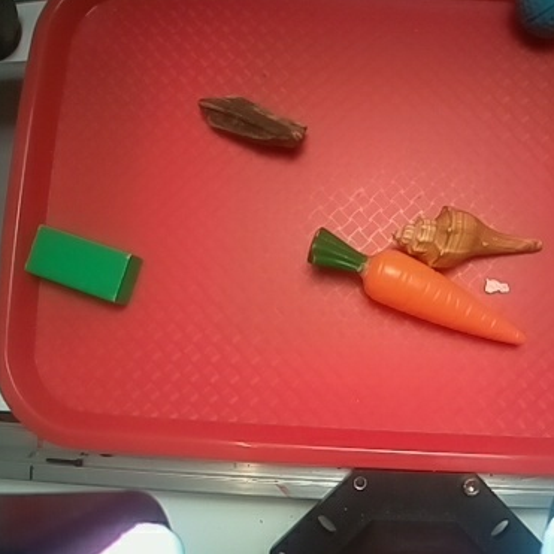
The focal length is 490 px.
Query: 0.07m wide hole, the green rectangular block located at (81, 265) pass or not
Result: Yes.
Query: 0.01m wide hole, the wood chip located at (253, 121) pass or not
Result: No.
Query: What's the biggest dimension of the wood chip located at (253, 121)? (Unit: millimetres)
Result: 69mm.
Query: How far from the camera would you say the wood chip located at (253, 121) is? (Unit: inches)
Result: 11.4in.
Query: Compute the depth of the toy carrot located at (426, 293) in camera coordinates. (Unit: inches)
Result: 10.8in.
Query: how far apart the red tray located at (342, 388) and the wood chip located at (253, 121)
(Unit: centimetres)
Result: 16.7cm.
